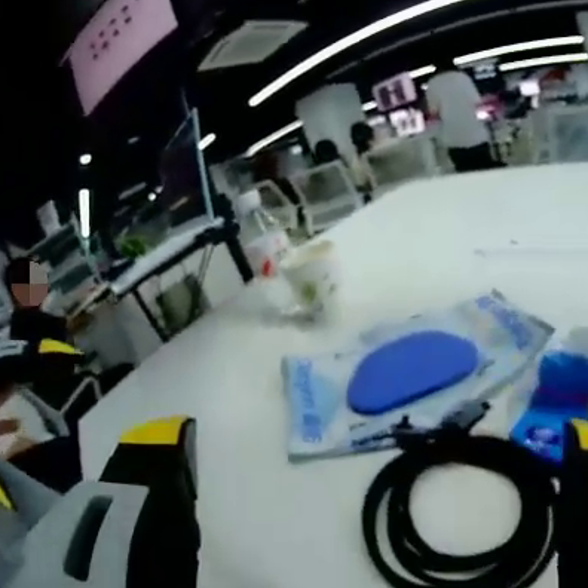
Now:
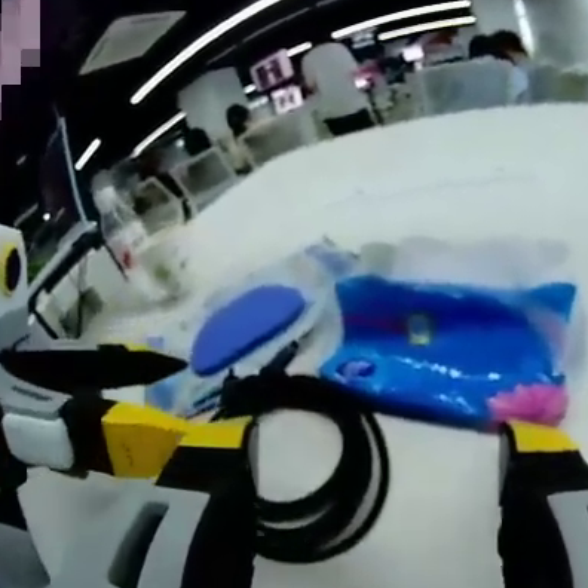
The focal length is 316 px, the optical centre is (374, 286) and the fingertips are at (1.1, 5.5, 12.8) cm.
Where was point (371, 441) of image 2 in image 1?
[547, 505]
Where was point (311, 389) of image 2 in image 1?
[493, 450]
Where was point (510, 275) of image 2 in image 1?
out of view
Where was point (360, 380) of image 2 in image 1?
[549, 448]
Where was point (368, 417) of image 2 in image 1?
[550, 484]
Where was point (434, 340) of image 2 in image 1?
out of view
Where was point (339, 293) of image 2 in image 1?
[543, 365]
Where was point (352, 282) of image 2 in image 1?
[561, 358]
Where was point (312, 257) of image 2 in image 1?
[486, 311]
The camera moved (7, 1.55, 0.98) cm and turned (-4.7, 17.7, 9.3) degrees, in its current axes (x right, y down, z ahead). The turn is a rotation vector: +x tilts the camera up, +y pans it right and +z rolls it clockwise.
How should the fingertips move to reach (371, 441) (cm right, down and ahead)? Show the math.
Same point in image 1: (547, 505)
Lens distortion: too large to triangulate
Depth by eye ≈ 14.5 cm
Right of the camera ≈ -0.1 cm
Down from the camera ≈ 7.8 cm
Offset = (right, down, depth) - fingertips = (-0.1, 7.8, 14.5) - (1.1, 5.5, 12.8) = (-1.2, 2.3, 1.7) cm
Is that point where the fingertips would close? no
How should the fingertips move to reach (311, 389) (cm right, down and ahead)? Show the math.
Same point in image 1: (493, 450)
Lens distortion: too large to triangulate
Depth by eye ≈ 17.0 cm
Right of the camera ≈ -3.6 cm
Down from the camera ≈ 5.9 cm
Offset = (right, down, depth) - fingertips = (-3.6, 5.9, 17.0) - (1.1, 5.5, 12.8) = (-4.7, 0.4, 4.2) cm
Is that point where the fingertips would close? no
